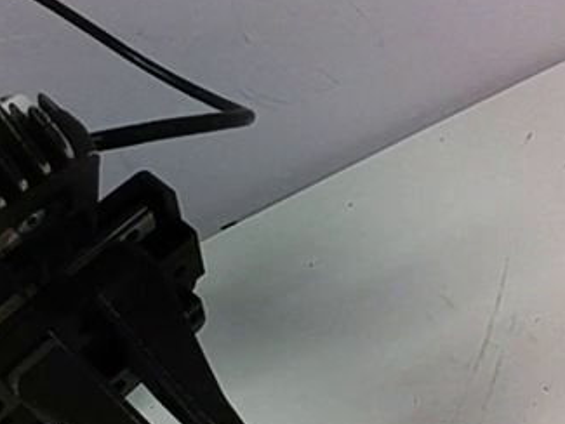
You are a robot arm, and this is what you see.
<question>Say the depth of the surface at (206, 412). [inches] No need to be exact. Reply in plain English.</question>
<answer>The surface at (206, 412) lies at roughly 6 in from the camera.</answer>
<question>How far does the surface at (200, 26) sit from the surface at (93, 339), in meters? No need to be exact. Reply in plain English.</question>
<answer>The estimated distance from the surface at (200, 26) to the surface at (93, 339) is 0.44 m.</answer>
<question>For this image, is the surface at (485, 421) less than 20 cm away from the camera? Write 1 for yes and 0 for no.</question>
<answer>0</answer>
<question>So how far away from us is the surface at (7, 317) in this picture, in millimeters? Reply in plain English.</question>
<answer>The distance from the camera to the surface at (7, 317) is 161 mm.</answer>
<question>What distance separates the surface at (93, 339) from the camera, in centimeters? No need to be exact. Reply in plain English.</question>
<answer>The surface at (93, 339) appears at a camera distance of 16 cm.</answer>
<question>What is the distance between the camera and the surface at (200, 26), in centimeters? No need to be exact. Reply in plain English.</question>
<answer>The surface at (200, 26) has a depth from the camera of 55 cm.</answer>
